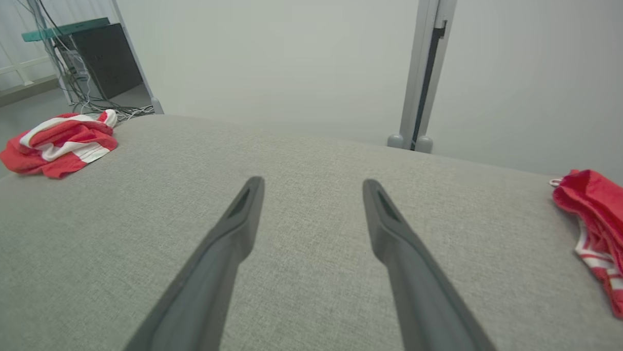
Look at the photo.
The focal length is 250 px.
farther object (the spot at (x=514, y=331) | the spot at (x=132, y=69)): the spot at (x=132, y=69)
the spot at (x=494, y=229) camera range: 9.0 inches
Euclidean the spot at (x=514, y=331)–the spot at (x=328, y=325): 4.9 inches
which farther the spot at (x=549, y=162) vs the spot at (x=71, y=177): the spot at (x=549, y=162)
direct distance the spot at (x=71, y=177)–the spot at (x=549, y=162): 34.5 inches
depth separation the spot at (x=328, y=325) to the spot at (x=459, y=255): 1.4 inches
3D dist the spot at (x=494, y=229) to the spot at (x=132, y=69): 95.4 inches
